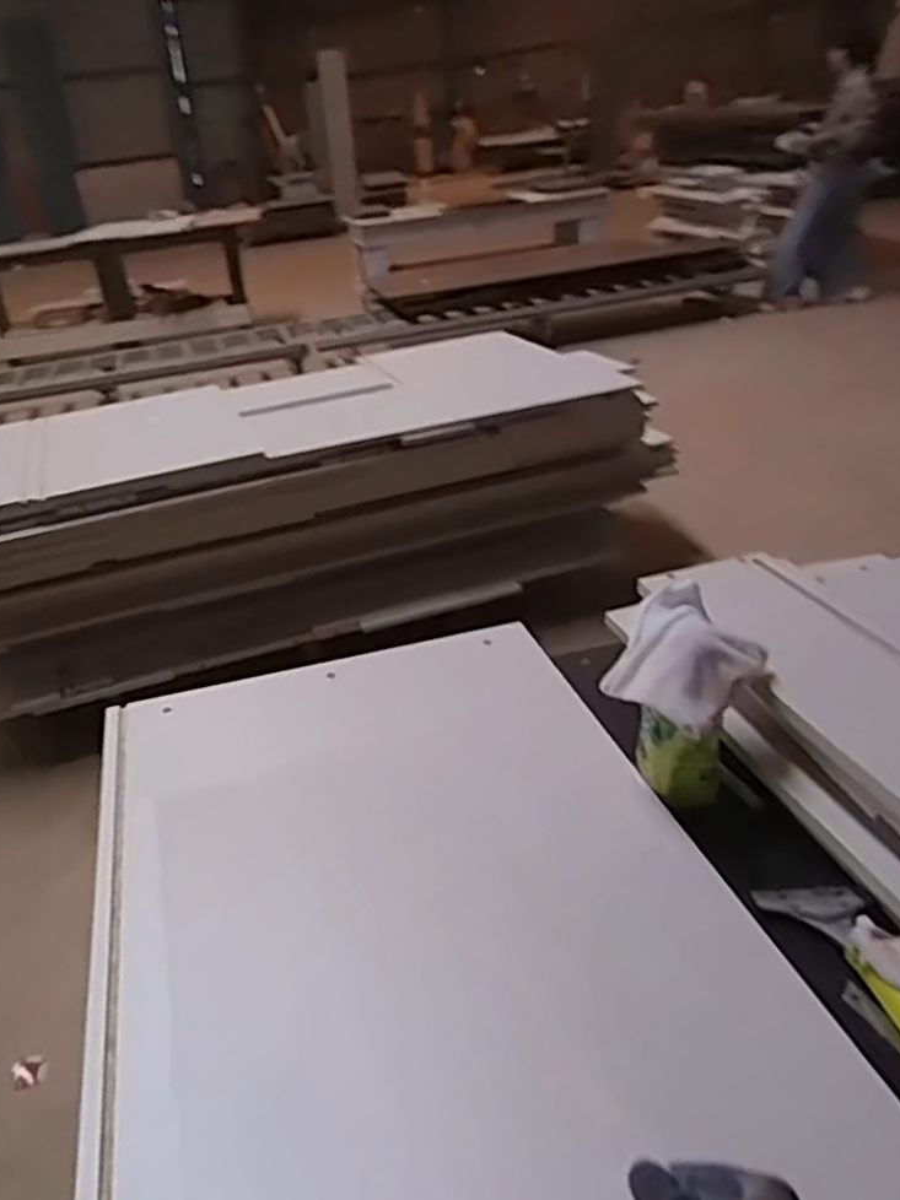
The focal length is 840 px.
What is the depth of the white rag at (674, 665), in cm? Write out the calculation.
Endpoints: (699, 587), (603, 694)
Actual size ≈ 14.1 cm
Apparent size = √((699 − 603)² + (694 − 587)²) = 144 px
Depth = focal length × actual size / apparent size = 840 × 14.1 / 144 = 82.2 cm
